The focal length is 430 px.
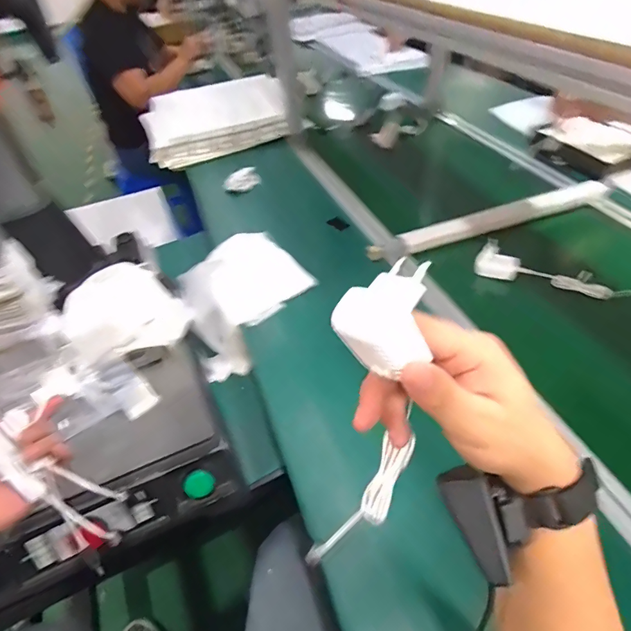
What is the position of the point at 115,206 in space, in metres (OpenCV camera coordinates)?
(-0.643, -0.351, 1.371)

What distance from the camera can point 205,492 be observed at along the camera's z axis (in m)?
0.576

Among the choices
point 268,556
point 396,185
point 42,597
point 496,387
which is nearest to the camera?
point 496,387

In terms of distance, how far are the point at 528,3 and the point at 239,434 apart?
2.843 ft

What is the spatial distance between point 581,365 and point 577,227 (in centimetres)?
26.6

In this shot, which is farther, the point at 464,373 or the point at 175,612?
the point at 175,612

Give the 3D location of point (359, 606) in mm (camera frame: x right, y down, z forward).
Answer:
(45, 296, 433)

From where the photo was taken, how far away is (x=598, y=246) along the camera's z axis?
0.817 metres

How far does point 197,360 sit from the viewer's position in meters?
0.757

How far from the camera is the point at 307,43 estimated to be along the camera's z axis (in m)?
1.744

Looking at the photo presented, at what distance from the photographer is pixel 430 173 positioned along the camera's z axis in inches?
53.30

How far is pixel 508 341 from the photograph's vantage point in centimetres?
85.0

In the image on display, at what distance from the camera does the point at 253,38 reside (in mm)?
2073

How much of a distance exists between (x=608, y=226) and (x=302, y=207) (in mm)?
647

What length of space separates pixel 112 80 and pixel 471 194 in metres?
1.293

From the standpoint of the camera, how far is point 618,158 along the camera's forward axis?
854 millimetres

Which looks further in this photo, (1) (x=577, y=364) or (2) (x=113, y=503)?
(1) (x=577, y=364)

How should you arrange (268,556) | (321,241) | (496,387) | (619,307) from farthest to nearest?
(321,241) → (619,307) → (268,556) → (496,387)

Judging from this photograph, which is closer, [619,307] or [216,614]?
[619,307]

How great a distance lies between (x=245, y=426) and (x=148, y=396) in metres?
0.154

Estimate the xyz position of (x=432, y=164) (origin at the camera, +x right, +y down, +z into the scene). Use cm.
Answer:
(36.8, -47.3, 133.5)

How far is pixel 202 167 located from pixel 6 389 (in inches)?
28.82

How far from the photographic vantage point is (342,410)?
2.693ft
